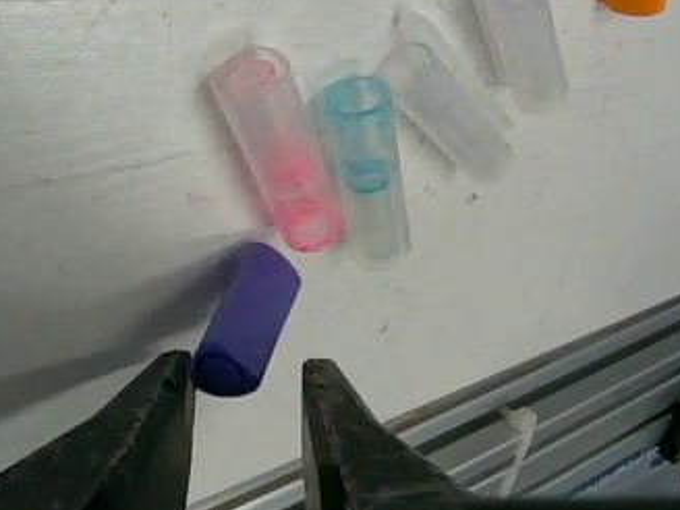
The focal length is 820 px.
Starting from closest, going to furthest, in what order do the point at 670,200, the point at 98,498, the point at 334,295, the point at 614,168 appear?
the point at 98,498, the point at 334,295, the point at 614,168, the point at 670,200

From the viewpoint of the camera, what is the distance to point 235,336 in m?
0.136

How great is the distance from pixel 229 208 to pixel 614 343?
0.668ft

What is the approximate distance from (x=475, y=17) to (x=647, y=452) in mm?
308

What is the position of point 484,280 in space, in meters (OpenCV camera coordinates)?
(0.037, 0.007, 0.217)

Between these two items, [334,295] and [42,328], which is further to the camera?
[334,295]

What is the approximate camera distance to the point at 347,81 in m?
0.148

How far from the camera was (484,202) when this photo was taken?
0.649 ft

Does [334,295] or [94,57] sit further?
[334,295]

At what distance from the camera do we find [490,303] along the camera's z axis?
8.90 inches

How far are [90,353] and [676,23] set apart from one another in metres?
0.162

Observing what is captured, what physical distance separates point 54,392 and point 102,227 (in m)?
0.035

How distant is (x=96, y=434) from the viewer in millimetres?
101

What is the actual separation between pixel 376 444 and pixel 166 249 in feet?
0.200

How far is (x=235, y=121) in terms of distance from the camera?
0.437ft

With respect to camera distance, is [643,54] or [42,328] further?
[643,54]

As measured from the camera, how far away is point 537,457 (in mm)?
322

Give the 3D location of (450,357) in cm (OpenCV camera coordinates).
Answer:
(3.0, 2.9, 22.9)

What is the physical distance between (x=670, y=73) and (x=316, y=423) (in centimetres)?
15.9

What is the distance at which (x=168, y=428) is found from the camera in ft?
0.391

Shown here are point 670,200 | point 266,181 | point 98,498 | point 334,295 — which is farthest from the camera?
point 670,200

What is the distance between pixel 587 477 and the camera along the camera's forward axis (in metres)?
0.372

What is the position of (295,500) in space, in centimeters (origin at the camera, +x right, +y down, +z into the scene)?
(-1.3, 6.9, 22.7)
